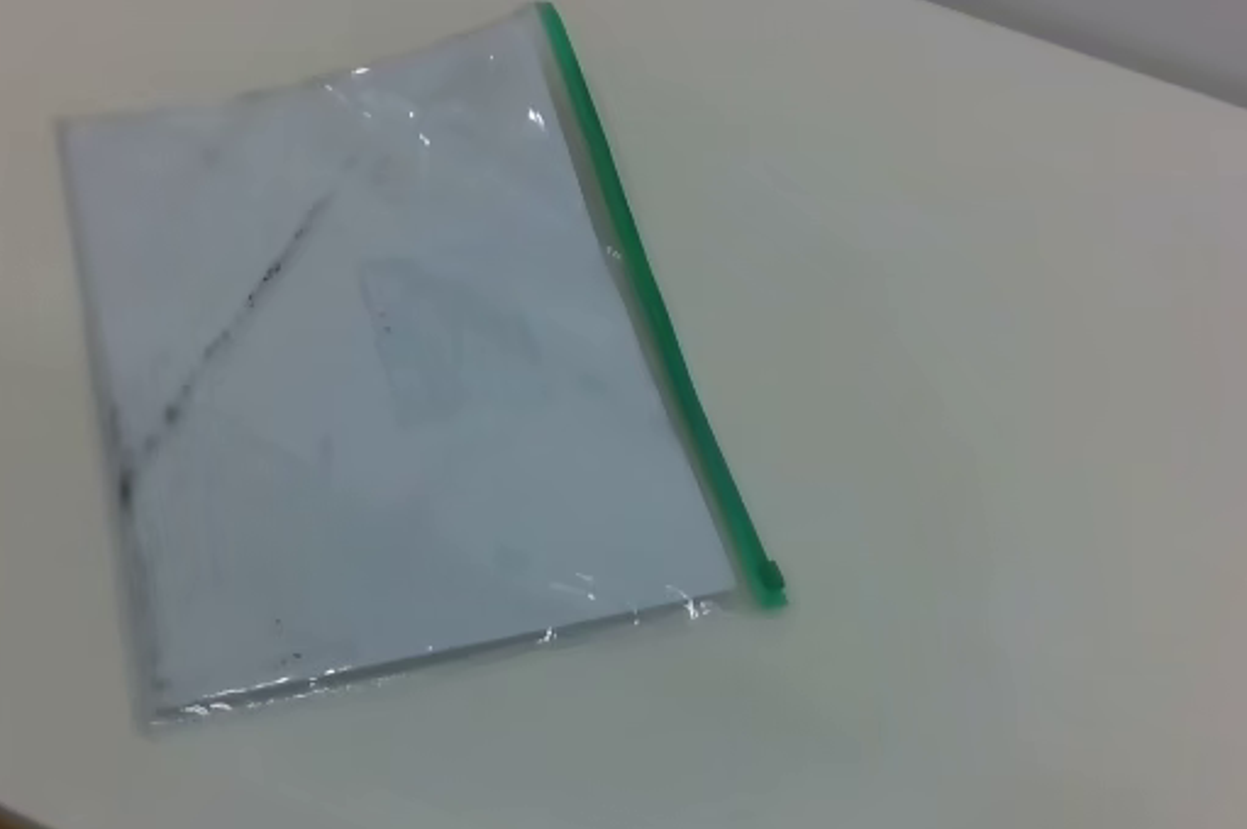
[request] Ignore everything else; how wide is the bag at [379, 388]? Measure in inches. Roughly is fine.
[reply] around 9 inches
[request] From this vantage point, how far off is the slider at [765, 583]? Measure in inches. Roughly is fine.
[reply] around 22 inches
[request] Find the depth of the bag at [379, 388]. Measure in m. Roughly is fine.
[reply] around 0.60 meters
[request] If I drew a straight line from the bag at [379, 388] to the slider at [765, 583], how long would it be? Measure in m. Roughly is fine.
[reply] around 0.17 meters
